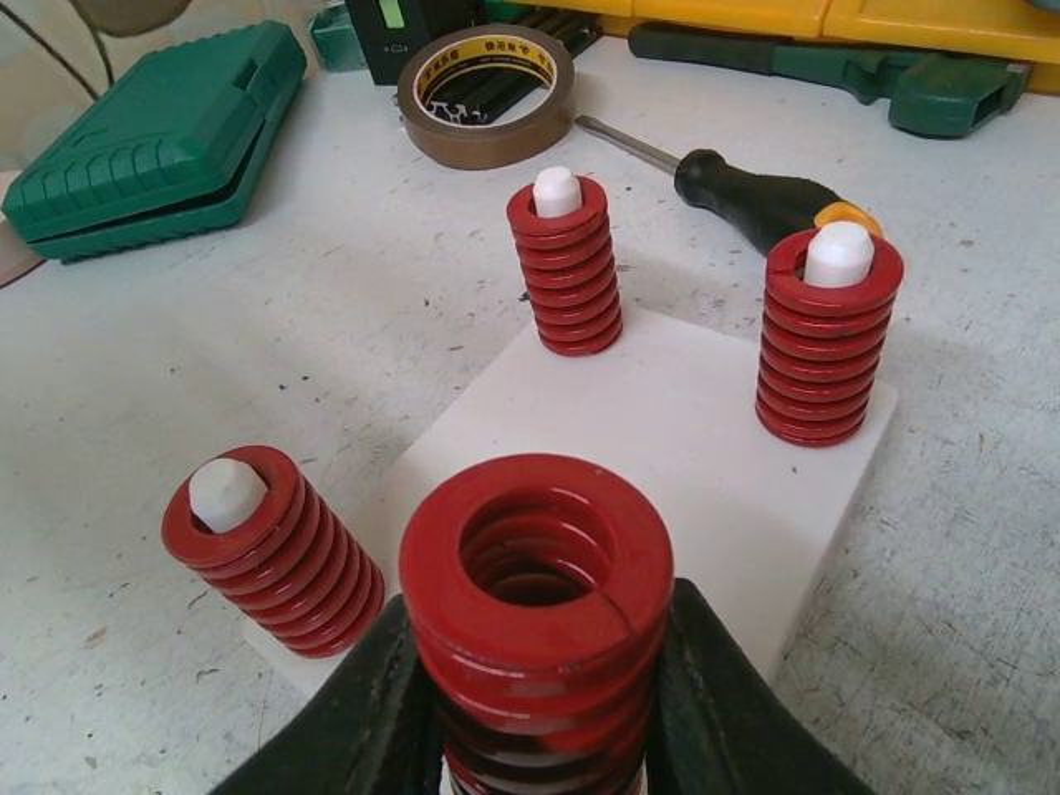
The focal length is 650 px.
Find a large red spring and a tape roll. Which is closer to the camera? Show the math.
Large red spring: at (289, 567), depth ≈ 12.8 cm
Tape roll: at (517, 48), depth ≈ 36.7 cm
Depths: 12.8 < 36.7
Answer: large red spring
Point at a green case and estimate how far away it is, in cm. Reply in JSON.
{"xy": [159, 161], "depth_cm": 32.0}
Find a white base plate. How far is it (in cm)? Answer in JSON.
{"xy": [656, 409], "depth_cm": 19.6}
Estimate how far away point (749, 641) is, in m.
0.146
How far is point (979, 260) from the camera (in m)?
0.233
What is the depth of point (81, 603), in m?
0.201
